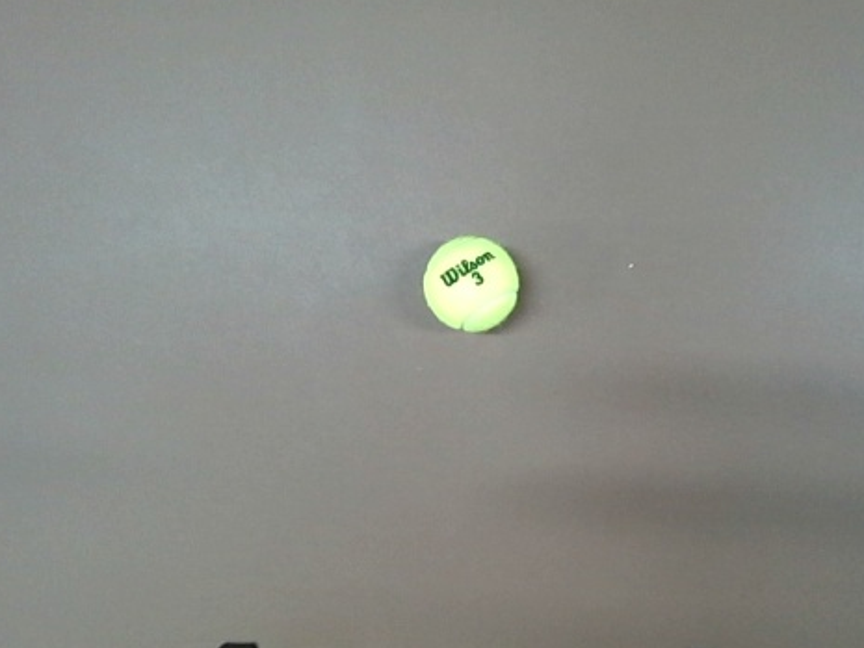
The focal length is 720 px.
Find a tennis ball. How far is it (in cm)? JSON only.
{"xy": [469, 285], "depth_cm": 49.9}
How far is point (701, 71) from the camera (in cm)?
53.5
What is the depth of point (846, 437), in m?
0.579
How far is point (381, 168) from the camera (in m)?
0.545
